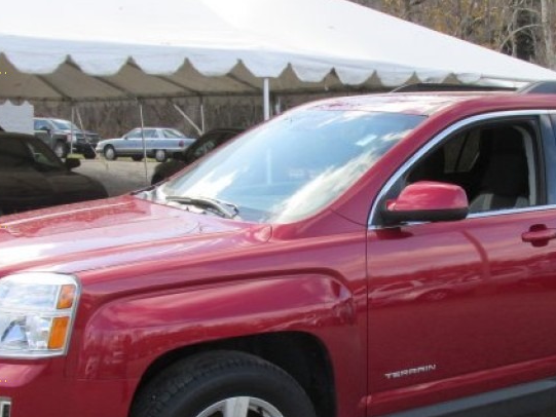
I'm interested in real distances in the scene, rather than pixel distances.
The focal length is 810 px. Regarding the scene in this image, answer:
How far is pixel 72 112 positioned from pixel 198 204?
45.2 meters

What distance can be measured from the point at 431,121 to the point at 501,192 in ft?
1.99

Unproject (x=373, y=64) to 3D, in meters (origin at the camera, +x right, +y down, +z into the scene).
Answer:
(1.18, -1.76, 9.98)

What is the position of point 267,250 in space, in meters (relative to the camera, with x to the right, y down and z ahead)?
(-0.04, 0.16, 3.13)

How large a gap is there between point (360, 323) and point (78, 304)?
112 cm

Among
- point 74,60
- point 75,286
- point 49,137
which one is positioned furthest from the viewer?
point 49,137

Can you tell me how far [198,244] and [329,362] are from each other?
0.70m

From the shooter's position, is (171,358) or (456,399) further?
(456,399)

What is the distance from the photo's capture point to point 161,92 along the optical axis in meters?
16.8

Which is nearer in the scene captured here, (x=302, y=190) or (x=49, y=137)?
(x=302, y=190)

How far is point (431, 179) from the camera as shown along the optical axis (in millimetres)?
4178

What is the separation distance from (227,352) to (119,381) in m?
0.44

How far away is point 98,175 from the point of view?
23232 mm

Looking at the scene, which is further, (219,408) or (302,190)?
(302,190)

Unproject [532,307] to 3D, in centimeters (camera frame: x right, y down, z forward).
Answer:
(119, 46, 370)

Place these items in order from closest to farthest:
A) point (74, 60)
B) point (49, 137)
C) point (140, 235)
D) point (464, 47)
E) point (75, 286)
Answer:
point (75, 286) → point (140, 235) → point (74, 60) → point (464, 47) → point (49, 137)

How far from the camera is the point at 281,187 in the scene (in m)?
3.79

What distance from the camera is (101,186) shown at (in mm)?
9827

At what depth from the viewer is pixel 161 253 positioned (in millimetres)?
3041

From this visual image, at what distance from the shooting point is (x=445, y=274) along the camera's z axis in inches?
135

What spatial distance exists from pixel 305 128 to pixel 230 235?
120 cm

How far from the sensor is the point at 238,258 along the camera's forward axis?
3057 millimetres

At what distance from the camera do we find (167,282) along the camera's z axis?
2907mm
